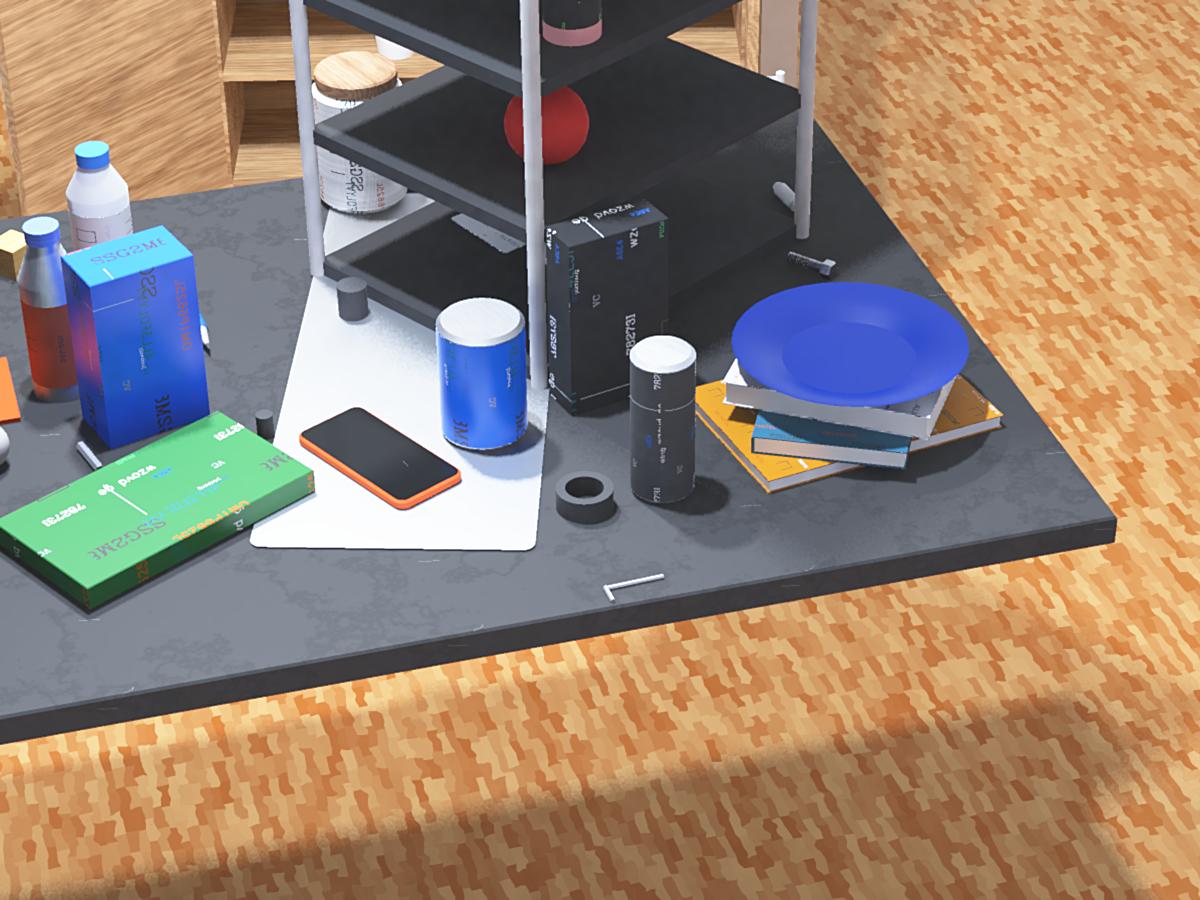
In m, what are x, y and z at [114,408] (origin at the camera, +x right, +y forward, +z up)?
(-0.407, 2.313, 0.035)

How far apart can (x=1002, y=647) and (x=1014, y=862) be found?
394mm

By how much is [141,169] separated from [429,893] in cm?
131.2

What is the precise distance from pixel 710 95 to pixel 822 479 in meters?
0.436

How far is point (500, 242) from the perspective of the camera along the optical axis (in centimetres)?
258.4

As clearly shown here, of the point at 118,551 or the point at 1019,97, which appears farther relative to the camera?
the point at 1019,97

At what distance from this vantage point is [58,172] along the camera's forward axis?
3793mm

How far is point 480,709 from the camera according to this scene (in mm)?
3351

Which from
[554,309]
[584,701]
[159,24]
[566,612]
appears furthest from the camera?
[159,24]

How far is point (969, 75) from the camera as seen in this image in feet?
15.622

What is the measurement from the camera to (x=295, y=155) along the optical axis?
4152 mm

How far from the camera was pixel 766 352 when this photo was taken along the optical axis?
2.336 metres

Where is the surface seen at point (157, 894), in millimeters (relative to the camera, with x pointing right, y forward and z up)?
(-495, 3087, -498)

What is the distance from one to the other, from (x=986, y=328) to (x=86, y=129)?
1333 millimetres

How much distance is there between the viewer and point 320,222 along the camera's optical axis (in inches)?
99.83

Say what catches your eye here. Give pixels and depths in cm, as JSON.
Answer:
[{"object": "box", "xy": [136, 336], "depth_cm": 229.1}, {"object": "can", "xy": [662, 419], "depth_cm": 220.7}]

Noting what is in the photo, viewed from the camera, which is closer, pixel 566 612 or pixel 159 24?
pixel 566 612

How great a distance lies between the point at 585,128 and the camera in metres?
2.402
